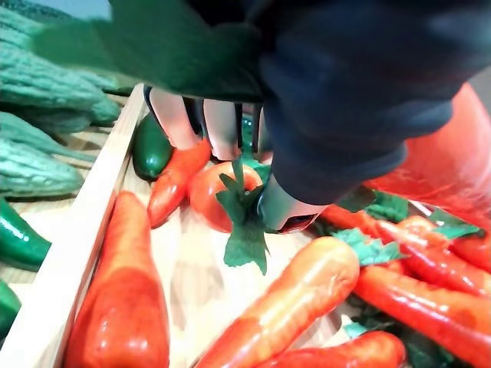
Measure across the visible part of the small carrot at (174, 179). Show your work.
Physical size: about 2.7 cm
Endpoints: (162, 172), (187, 188)
Apparent size = sqrt((187 - 162)^2 + (188 - 172)^2) = 30 px
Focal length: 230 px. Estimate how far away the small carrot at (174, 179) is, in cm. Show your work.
Depth = focal length * physical size / apparent size = 230 * 2.7 / 30 = 20.7 cm
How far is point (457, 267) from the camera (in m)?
0.195
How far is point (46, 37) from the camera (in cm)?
6.1
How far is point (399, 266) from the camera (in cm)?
21.9
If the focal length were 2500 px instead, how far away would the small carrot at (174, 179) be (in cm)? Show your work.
Depth = focal length * physical size / apparent size = 2500 * 2.7 / 30 = 225.0 cm
